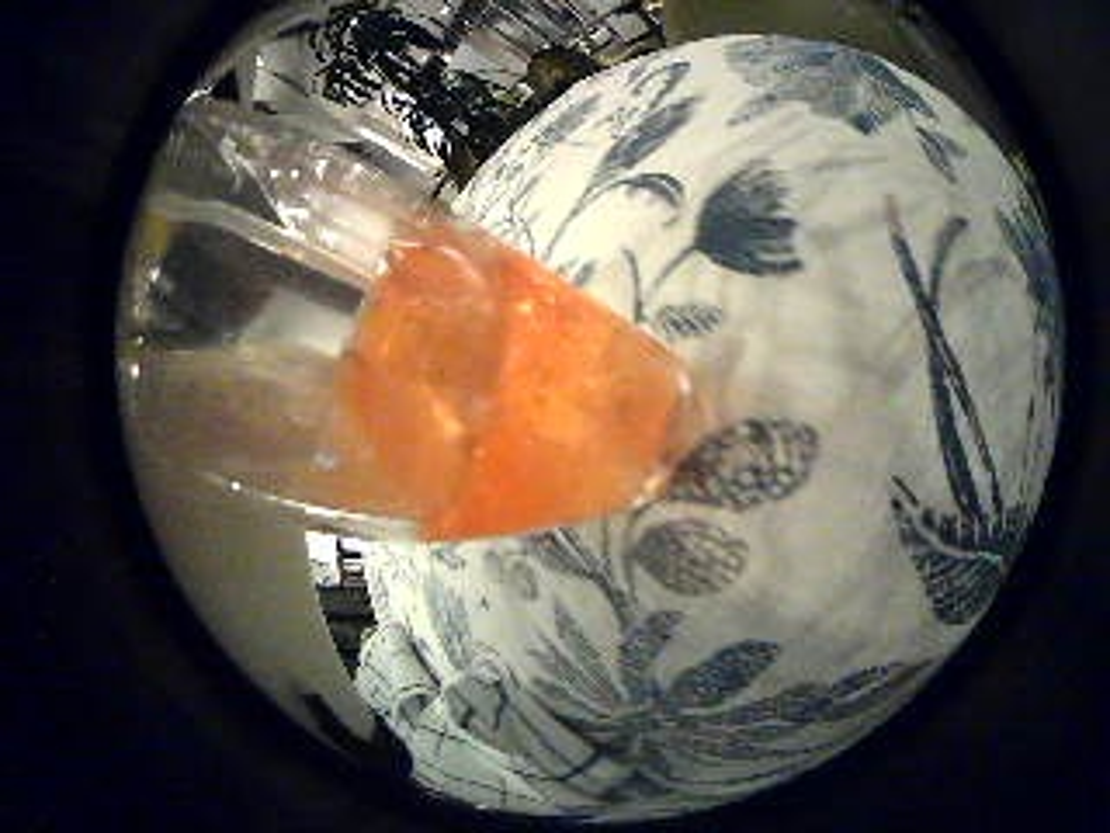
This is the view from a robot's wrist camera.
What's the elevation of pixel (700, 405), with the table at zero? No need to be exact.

0 cm

